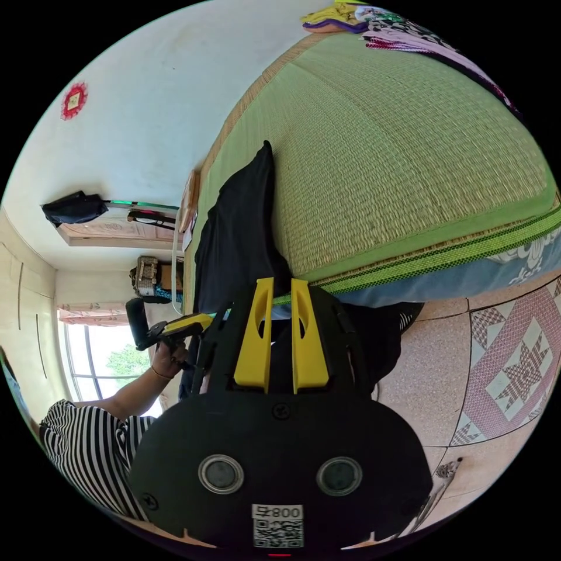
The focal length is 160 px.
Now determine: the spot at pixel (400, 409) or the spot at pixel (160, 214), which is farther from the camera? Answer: The spot at pixel (160, 214)
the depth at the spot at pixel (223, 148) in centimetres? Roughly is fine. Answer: Approximately 67 cm
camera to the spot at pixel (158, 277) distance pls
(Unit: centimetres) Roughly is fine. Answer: Approximately 247 cm
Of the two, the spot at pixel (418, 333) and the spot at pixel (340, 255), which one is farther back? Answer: The spot at pixel (418, 333)
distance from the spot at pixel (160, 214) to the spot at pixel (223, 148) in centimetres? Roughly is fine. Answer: Approximately 126 cm
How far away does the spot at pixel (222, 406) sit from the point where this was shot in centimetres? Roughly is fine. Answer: Approximately 5 cm
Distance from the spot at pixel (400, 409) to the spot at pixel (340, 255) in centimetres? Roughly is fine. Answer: Approximately 97 cm
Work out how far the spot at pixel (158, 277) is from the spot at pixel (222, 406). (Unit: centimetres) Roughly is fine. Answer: Approximately 330 cm
